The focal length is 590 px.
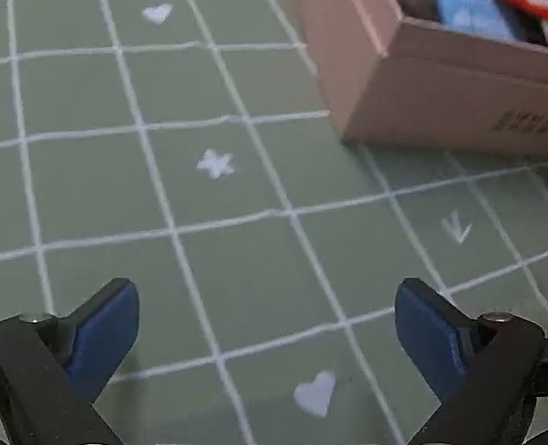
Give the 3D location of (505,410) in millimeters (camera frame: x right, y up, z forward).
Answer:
(31, -27, 74)

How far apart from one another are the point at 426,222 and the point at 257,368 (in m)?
0.103

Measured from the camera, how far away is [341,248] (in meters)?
0.225

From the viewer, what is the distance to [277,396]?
18.2 centimetres

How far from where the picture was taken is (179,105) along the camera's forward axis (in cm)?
24.5

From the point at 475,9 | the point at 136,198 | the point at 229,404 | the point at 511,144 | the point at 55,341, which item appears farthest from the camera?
the point at 511,144

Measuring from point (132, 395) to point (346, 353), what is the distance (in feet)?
0.241

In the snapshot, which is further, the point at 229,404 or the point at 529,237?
the point at 529,237

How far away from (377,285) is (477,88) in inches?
3.89

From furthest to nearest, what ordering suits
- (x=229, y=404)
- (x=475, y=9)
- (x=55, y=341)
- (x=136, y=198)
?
1. (x=475, y=9)
2. (x=136, y=198)
3. (x=229, y=404)
4. (x=55, y=341)

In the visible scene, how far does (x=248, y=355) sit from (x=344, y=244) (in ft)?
0.206

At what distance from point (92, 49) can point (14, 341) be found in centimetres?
19.3

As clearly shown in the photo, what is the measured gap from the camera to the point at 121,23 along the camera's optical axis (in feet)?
0.871

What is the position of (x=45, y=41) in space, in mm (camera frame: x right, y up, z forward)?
(-105, 80, 245)

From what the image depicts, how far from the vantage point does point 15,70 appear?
230 mm

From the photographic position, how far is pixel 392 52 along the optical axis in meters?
0.221

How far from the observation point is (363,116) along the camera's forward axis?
0.247 metres

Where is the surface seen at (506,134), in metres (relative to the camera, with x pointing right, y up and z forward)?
(0.115, 0.041, 0.273)

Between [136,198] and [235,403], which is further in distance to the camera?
[136,198]

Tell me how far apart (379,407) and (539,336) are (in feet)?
0.342

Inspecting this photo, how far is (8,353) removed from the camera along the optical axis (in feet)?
0.279

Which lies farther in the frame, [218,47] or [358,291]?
[218,47]

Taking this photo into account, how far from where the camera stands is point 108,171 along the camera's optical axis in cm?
21.4
